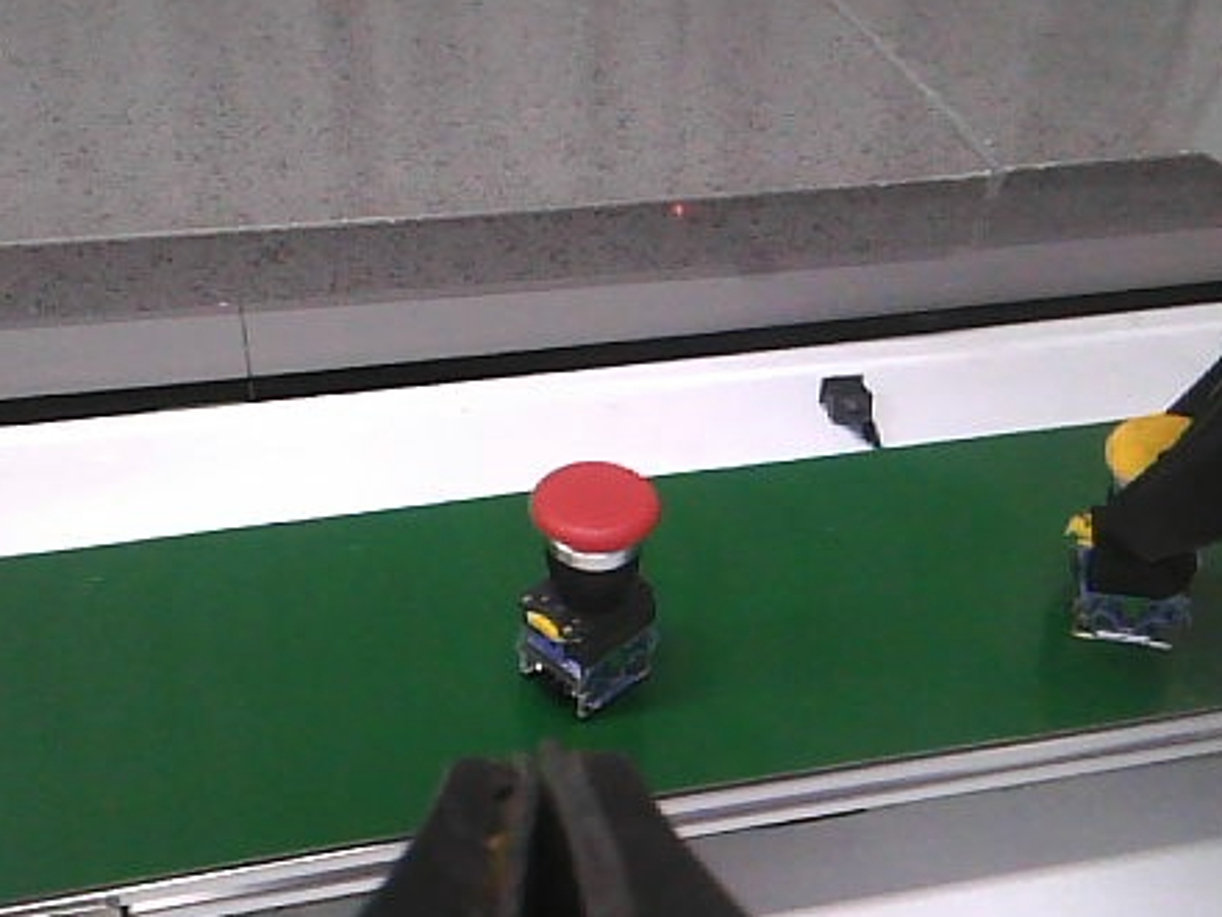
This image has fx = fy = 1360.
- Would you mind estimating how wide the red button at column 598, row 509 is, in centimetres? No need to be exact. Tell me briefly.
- Something like 4 centimetres.
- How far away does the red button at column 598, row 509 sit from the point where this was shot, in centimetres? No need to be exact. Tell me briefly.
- Approximately 38 centimetres.
